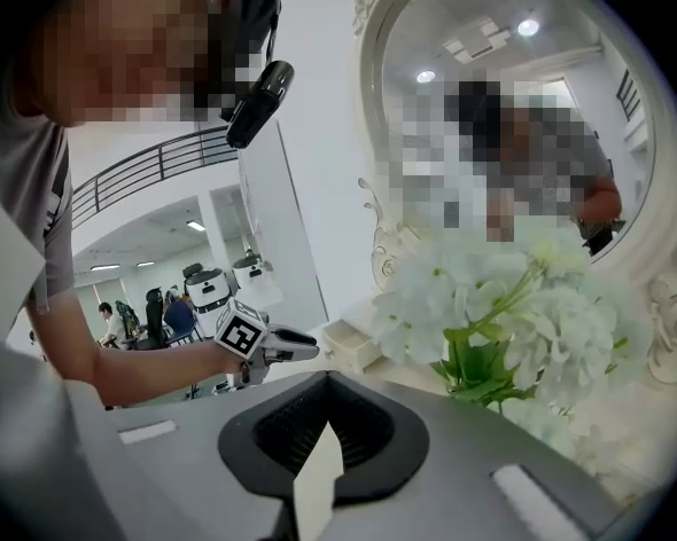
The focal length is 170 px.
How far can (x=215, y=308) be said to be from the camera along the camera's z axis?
1.986 metres

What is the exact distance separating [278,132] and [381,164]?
1.010 m

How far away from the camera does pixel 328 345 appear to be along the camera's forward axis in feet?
1.366

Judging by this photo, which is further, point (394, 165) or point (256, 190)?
point (256, 190)

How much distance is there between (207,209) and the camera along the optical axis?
8.280 feet

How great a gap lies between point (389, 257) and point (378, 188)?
0.160 meters

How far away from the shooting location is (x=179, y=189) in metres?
2.279

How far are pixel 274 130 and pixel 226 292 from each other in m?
2.107

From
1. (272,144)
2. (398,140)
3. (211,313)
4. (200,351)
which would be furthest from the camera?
(211,313)

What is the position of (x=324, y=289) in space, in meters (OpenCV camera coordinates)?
(-0.092, 0.121, 1.101)

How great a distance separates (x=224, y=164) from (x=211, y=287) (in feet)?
7.633

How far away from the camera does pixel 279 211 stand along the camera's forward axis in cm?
100.5

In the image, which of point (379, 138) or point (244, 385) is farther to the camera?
point (379, 138)

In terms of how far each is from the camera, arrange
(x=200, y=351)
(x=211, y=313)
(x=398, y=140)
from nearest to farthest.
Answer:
1. (x=200, y=351)
2. (x=398, y=140)
3. (x=211, y=313)

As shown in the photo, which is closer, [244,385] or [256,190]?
[244,385]

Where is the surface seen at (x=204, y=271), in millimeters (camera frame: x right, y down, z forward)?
(-1842, -16, 2026)

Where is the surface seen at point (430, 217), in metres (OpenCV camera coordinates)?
(0.176, -0.103, 0.307)

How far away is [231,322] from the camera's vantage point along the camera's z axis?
22.8 cm

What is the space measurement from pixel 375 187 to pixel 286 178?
2.748 ft

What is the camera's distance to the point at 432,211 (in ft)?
0.995

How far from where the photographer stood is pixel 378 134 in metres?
0.322

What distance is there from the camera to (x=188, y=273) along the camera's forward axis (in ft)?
6.314

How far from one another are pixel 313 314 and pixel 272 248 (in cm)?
53.3
